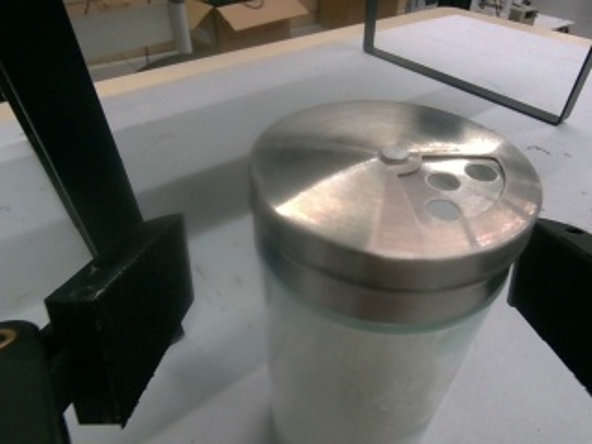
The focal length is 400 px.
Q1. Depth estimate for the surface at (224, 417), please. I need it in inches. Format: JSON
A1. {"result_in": 5.3}

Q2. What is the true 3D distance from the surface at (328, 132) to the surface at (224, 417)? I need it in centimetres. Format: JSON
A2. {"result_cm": 10.7}

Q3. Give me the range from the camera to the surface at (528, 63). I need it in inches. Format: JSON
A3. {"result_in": 15.5}

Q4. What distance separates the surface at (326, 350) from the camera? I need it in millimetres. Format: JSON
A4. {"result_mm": 60}

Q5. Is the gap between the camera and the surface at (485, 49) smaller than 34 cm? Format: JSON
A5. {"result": false}

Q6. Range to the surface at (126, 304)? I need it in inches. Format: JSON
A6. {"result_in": 2.8}

